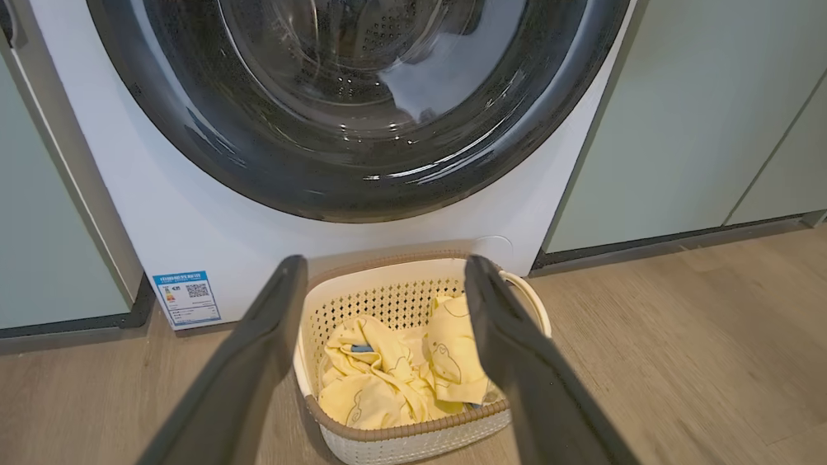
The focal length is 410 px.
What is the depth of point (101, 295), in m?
0.533
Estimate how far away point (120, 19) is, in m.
0.318
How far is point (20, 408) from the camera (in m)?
0.542
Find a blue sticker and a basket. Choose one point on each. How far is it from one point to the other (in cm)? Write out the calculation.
Blue sticker: at (185, 293), depth ≈ 56.6 cm
Basket: at (387, 288), depth ≈ 59.6 cm
Gap across the image ≈ 28.2 cm
Depth gap = 59.6 - 56.6 = 3.0 cm
Total distance = √(gap across the image² + depth gap²) = √(28.2² + 3.0²) = 28.4 cm
